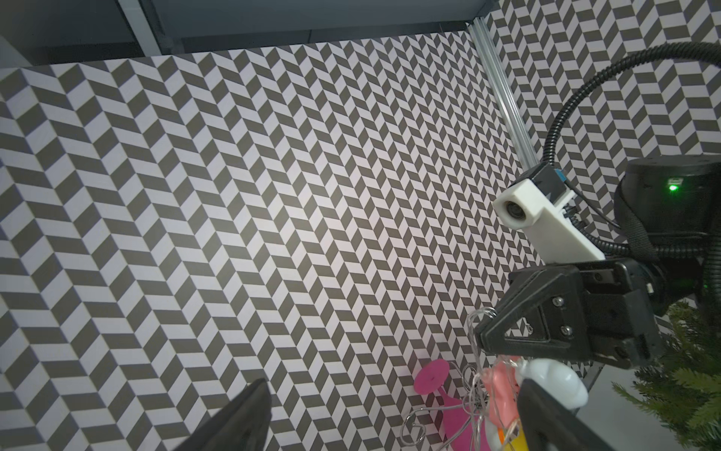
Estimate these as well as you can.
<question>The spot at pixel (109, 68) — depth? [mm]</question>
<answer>about 325 millimetres</answer>
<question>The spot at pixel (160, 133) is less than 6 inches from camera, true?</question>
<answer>nope</answer>
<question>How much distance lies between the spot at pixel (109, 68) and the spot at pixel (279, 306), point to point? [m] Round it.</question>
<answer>about 0.37 metres</answer>
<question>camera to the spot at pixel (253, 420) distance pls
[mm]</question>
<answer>about 85 millimetres</answer>
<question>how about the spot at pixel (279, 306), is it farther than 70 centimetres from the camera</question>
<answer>nope</answer>
